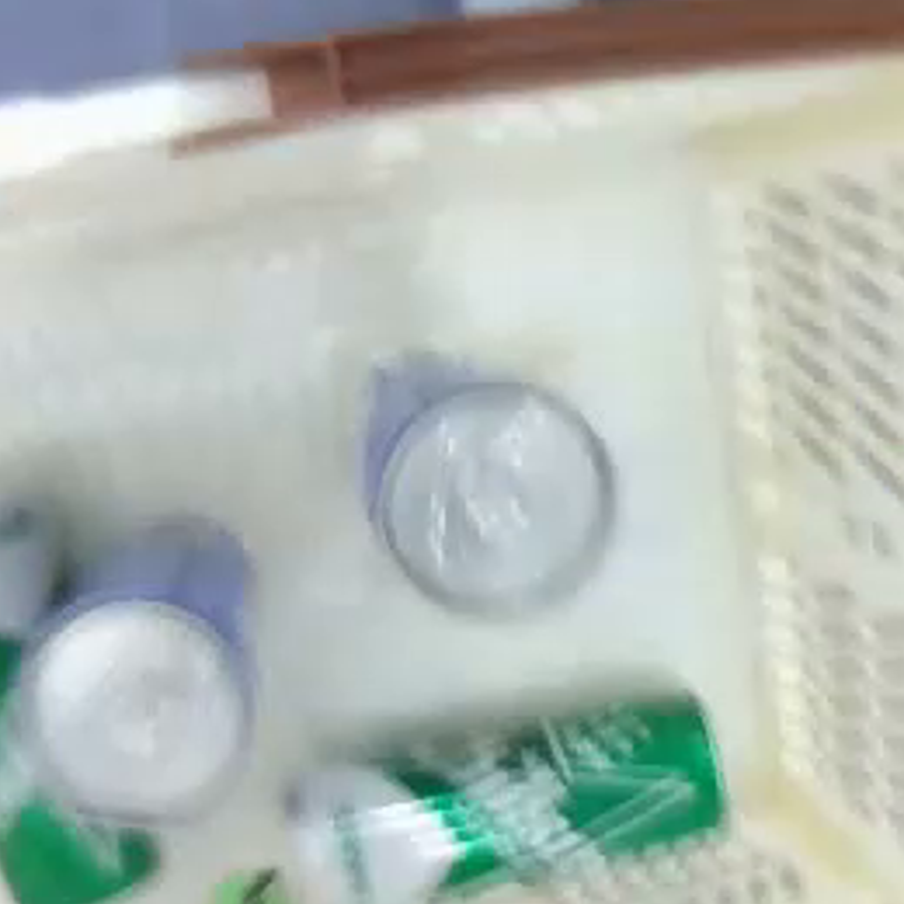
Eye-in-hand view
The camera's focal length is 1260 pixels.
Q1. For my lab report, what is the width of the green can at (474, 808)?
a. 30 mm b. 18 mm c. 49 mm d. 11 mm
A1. c.

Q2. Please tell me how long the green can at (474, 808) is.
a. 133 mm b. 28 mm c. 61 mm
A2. a.

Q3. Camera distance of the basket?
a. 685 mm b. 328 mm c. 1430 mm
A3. b.

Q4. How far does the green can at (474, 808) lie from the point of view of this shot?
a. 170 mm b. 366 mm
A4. b.

